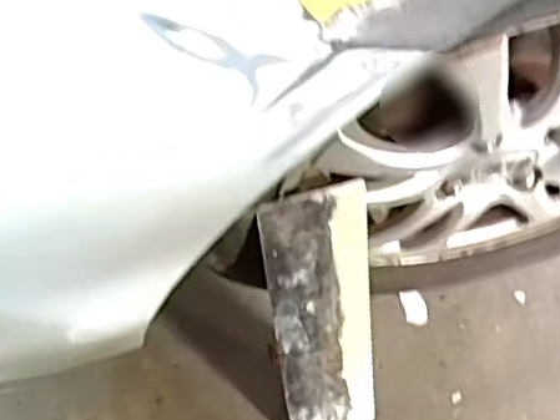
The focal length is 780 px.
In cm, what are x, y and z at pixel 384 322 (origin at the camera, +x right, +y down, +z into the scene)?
(11.5, 12.3, 84.7)

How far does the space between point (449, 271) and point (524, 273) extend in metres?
0.085

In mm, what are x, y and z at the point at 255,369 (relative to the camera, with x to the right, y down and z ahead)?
(-27, 174, 844)

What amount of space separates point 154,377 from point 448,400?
310 mm

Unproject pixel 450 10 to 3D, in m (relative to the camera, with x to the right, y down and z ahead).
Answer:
(0.067, -0.078, 0.304)

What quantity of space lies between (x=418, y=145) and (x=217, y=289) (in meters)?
0.321

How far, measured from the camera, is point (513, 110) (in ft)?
1.854

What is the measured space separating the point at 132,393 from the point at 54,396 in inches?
3.16

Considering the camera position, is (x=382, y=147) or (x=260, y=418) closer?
(x=382, y=147)

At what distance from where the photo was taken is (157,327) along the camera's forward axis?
818 millimetres

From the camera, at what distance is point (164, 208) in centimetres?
48.7

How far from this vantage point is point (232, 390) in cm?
81.3

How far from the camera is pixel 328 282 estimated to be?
66.8 centimetres

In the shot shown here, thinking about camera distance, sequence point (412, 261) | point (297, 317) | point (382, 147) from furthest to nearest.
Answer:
1. point (412, 261)
2. point (297, 317)
3. point (382, 147)

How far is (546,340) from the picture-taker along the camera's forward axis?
845 mm

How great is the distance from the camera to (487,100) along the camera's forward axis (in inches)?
20.67

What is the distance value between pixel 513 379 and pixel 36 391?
1.642 feet

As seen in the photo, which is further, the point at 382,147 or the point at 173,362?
the point at 173,362

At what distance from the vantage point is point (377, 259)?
779 mm

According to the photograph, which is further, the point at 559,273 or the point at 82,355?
the point at 559,273

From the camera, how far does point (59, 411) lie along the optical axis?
80.0 cm

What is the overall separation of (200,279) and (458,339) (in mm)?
287

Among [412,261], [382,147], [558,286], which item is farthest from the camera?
[558,286]
